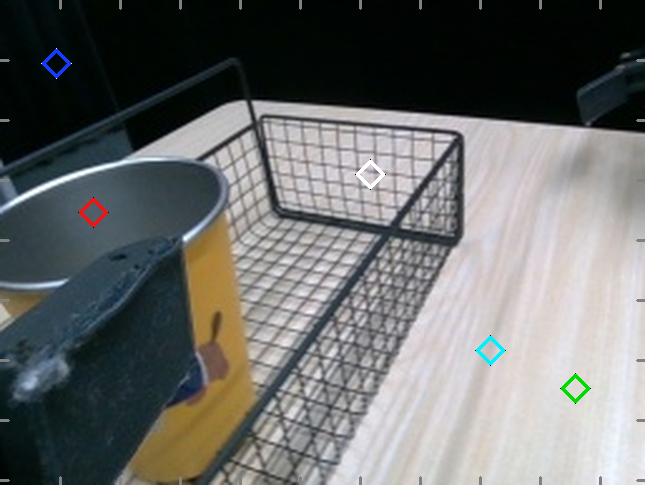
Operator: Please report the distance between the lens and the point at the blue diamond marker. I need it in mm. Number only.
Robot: 2278
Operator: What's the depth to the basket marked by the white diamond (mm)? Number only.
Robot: 461
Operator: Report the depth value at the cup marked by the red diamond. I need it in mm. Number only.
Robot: 235
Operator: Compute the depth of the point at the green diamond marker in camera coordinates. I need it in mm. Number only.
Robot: 241
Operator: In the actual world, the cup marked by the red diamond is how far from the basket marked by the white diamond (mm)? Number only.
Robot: 266
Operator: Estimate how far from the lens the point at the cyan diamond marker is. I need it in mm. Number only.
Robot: 270
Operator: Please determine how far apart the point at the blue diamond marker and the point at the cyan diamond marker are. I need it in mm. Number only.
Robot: 2428
